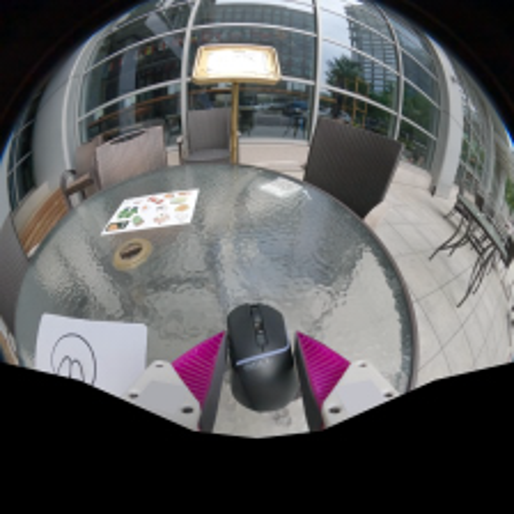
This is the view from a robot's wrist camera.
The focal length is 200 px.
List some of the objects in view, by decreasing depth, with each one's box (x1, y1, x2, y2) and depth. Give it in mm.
- dark wicker chair: [177, 108, 232, 163]; 2064 mm
- dark wicker chair: [96, 126, 168, 188]; 1003 mm
- dark wicker chair: [305, 117, 402, 218]; 874 mm
- white paper: [262, 177, 303, 197]; 487 mm
- white paper: [101, 188, 200, 234]; 400 mm
- black metal table: [16, 165, 418, 436]; 307 mm

